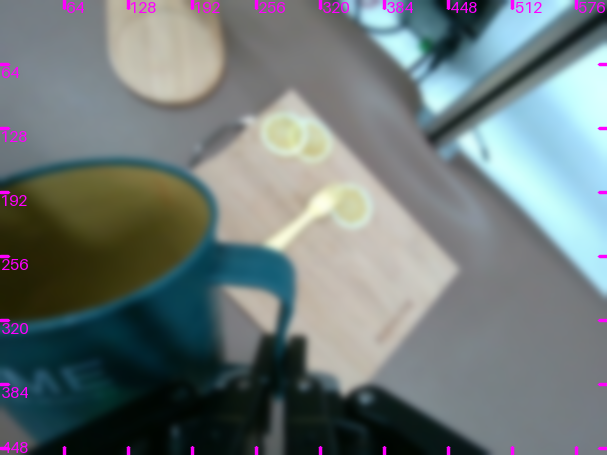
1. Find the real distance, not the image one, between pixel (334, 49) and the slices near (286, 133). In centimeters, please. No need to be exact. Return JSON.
{"value_cm": 16}
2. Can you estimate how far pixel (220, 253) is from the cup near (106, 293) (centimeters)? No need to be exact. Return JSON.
{"value_cm": 7}
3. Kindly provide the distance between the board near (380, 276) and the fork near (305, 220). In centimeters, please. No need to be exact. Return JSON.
{"value_cm": 12}
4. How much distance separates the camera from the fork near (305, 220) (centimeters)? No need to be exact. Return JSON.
{"value_cm": 45}
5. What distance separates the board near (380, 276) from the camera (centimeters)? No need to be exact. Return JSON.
{"value_cm": 47}
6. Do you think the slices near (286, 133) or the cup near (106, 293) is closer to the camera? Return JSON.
{"value": "cup"}
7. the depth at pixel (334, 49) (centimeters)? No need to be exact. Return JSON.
{"value_cm": 52}
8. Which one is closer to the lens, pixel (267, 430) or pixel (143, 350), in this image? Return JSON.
{"value": "pixel (143, 350)"}
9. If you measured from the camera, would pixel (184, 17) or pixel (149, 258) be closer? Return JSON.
{"value": "pixel (149, 258)"}
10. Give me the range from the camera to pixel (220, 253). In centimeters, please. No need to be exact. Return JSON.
{"value_cm": 12}
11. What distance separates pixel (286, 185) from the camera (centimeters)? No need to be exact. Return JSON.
{"value_cm": 46}
